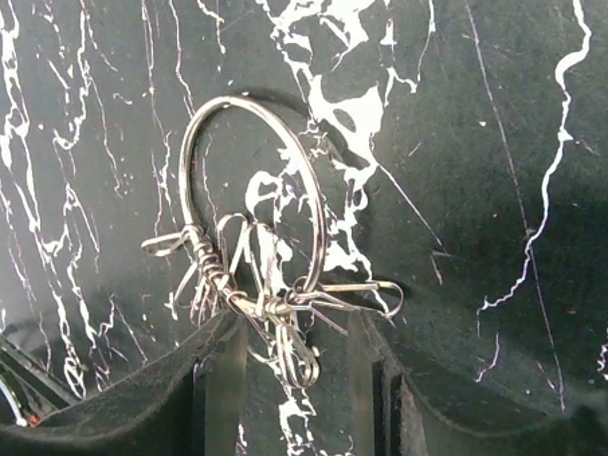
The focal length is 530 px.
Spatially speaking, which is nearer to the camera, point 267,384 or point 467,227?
point 467,227

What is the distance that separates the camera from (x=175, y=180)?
23.2cm

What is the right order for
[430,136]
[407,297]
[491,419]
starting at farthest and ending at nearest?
[407,297]
[430,136]
[491,419]

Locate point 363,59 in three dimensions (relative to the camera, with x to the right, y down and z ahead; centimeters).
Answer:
(1.7, -5.0, 15.7)

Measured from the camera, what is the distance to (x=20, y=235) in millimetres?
360

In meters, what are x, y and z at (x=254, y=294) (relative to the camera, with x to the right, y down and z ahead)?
(-0.021, 0.028, 0.221)

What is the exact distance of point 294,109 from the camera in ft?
0.587

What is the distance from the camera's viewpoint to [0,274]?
41.0 centimetres

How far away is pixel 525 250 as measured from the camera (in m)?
0.144

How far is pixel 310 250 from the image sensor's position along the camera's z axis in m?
0.195

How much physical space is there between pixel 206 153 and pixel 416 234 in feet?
0.311

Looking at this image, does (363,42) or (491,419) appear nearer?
(491,419)

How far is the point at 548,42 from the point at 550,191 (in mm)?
36

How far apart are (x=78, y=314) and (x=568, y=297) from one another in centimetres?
30.0

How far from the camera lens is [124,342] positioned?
1.031 feet

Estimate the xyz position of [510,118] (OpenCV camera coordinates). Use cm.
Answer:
(5.3, -2.8, 13.6)

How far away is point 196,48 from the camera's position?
199mm

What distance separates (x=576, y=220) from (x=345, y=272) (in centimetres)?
7.9

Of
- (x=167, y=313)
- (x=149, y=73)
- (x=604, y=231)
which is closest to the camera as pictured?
(x=604, y=231)

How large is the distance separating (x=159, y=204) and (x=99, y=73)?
0.211 feet

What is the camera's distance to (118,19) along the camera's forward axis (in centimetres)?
22.1

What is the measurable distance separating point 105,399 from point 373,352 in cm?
5.5

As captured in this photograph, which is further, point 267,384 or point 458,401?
point 267,384
